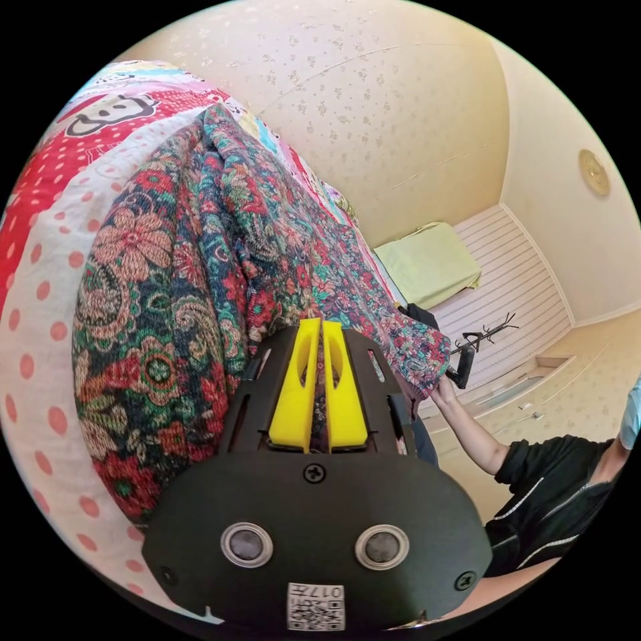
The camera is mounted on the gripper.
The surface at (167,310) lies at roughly 2 inches from the camera.
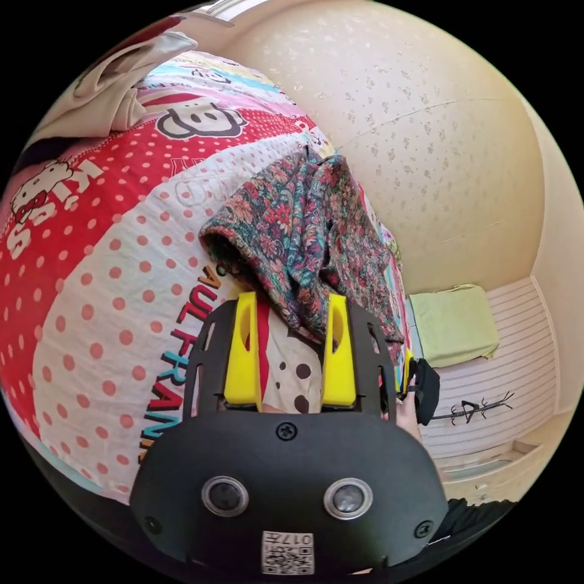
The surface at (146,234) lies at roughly 3 inches from the camera.
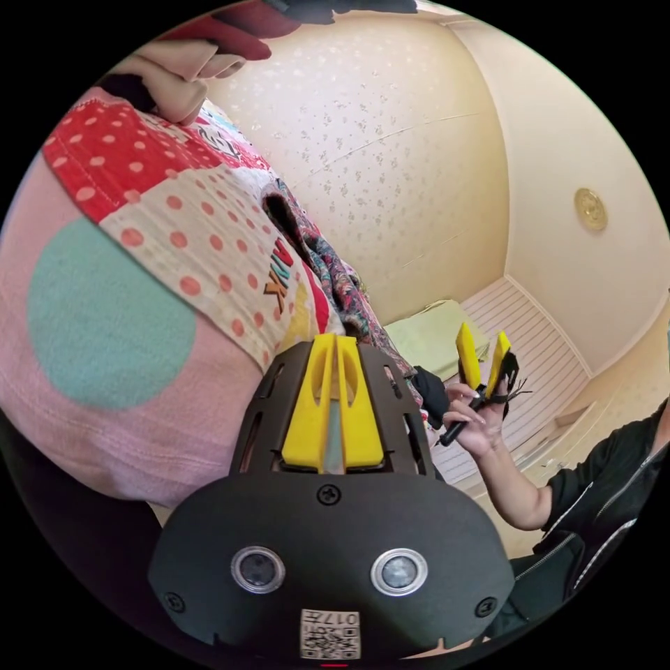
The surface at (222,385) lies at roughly 3 inches from the camera.
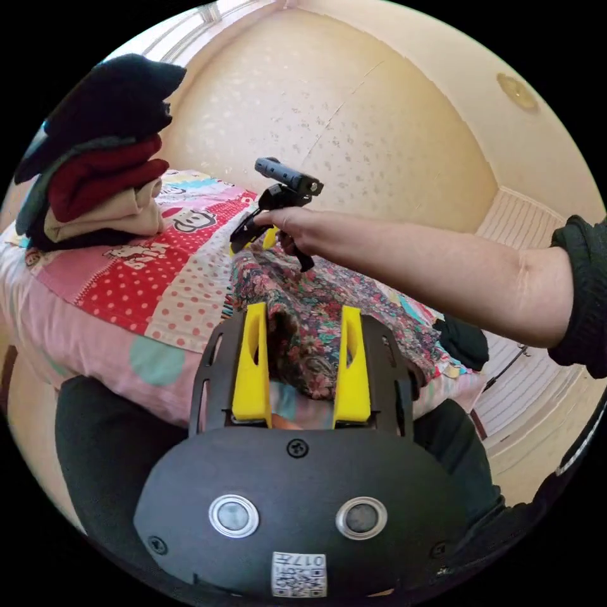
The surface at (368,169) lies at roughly 47 inches from the camera.
